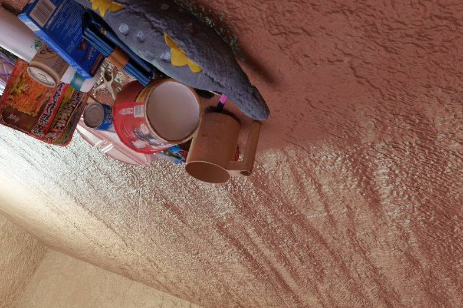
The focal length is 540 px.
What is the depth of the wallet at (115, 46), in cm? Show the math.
Edge pixels: (82, 17), (149, 82)
True size ≈ 14.8 cm
Size in the image = √((149 - 82)² + (82 - 17)²) = 93 px
Depth = focal length × true size / size in the image = 540 × 14.8 / 93 = 85.9 cm
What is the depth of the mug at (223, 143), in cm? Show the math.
Edge pixels: (225, 112), (207, 182)
True size ≈ 12.7 cm
Size in the image = √((225 - 207)² + (182 - 112)²) = 72 px
Depth = focal length × true size / size in the image = 540 × 12.7 / 72 = 95.2 cm
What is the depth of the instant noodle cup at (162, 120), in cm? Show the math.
Edge pixels: (111, 113), (202, 113)
True size ≈ 15.4 cm
Size in the image = 202 - 111 = 91 px
Depth = focal length × true size / size in the image = 540 × 15.4 / 91 = 91.4 cm
